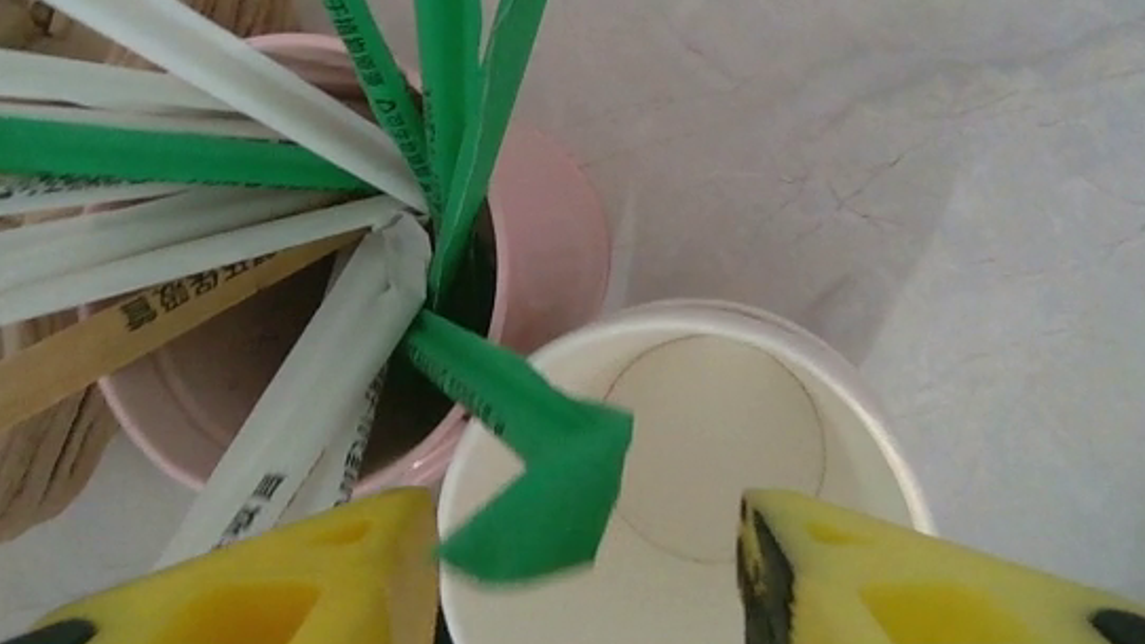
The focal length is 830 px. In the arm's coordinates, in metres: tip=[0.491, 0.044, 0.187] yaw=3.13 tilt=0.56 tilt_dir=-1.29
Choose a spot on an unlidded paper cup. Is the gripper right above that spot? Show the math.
Unlidded paper cup: at (740, 400)
Going straight down, the gripper lands at: (677, 381)
Gap right in the picture ≈ 0.017 m
Gap up in the picture ≈ -0.005 m
Picture right, in the arm's axes = (cos(yaw), sin(yaw)) = (cos(3.13), sin(3.13)) = (-1.000, 0.012)
Picture up, in the arm's axes = (-sin(yaw), cos(yaw)) = (-0.012, -1.000)
Move = gap right · picture right + gap up · picture up = 0.017 · (-1.000, 0.012) + (-0.005) · (-0.012, -1.000) = (-0.017, 0.005) m
Goal = tip + move = (0.491, 0.044) + (-0.017, 0.005) = (0.474, 0.049) m
Distance to move = √((-0.017)² + 0.005²) = 0.018 m
Lined up (within 0.02 m)? 0.018 < 0.02, so yes
